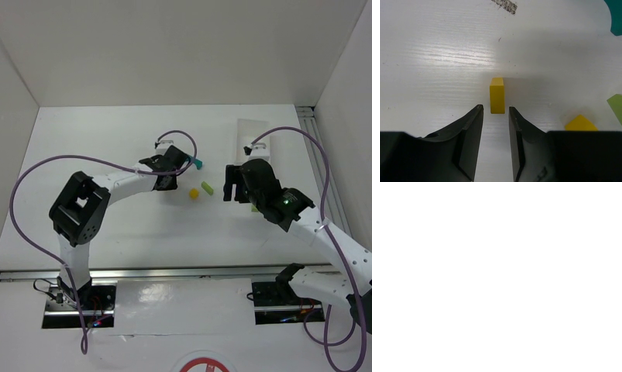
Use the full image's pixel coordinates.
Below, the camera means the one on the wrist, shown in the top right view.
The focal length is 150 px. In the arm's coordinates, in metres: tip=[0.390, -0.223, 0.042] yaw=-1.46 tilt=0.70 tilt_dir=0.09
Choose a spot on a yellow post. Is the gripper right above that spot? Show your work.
Yellow post: pixel (497, 95)
Spot straight below the gripper: (494, 109)
Gap right in the picture ≈ 0.003 m
Gap up in the picture ≈ 0.019 m
Picture right, in the arm's axes = (cos(yaw), sin(yaw)) = (cos(-1.46), sin(-1.46)) = (0.111, -0.994)
Picture up, in the arm's axes = (-sin(yaw), cos(yaw)) = (0.994, 0.111)
Move = gap right · picture right + gap up · picture up = 0.003 · (0.111, -0.994) + 0.019 · (0.994, 0.111) = (0.019, -0.001) m
Target = tip + move = (0.390, -0.223) + (0.019, -0.001) = (0.409, -0.224) m
Length of the move = √(0.019² + (-0.001)²) = 0.019 m
Lined up (within 0.02 m)? 0.019 < 0.02, so yes
